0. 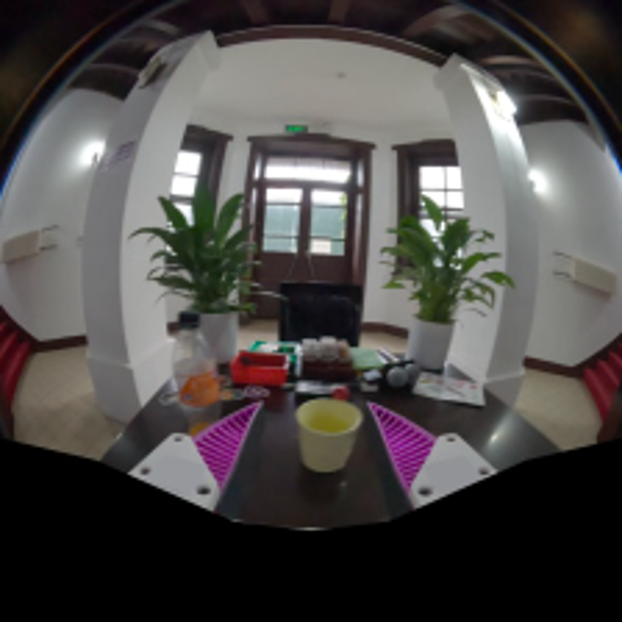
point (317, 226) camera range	12 feet
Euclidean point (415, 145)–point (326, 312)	12 feet
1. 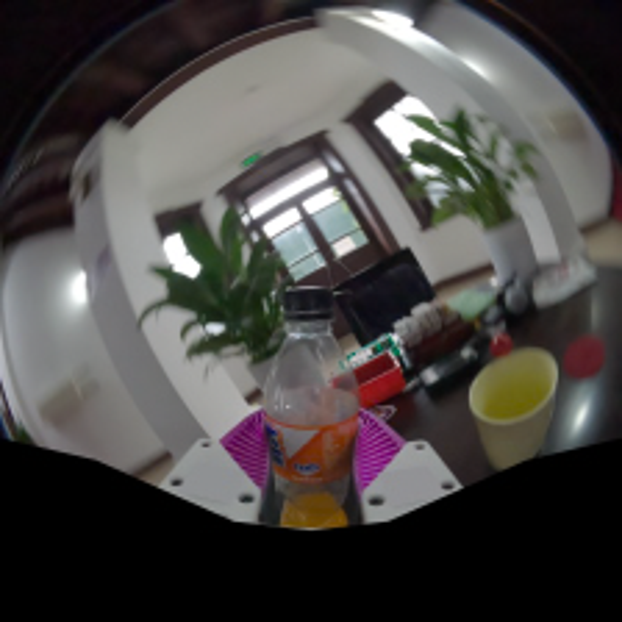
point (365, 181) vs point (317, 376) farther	point (365, 181)
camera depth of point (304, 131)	10 feet
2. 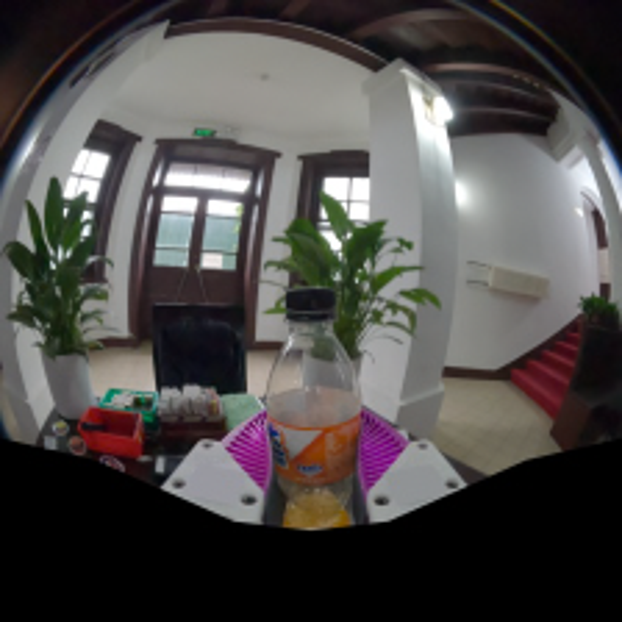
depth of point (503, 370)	8 feet
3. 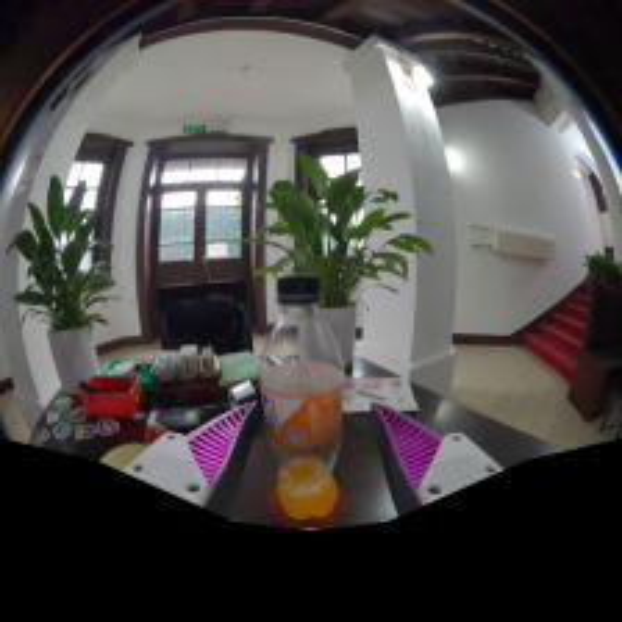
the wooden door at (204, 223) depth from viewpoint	11 feet
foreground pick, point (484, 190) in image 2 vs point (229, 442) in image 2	point (229, 442) in image 2
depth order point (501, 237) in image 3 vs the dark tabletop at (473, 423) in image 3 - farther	point (501, 237) in image 3
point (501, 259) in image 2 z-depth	8 feet
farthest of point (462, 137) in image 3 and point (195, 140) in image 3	point (195, 140) in image 3
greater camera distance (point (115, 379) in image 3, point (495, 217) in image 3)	point (495, 217) in image 3
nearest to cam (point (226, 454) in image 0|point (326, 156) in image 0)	point (226, 454) in image 0
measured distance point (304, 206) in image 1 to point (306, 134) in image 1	4 feet
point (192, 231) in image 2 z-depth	11 feet
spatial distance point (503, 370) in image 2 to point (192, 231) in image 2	16 feet
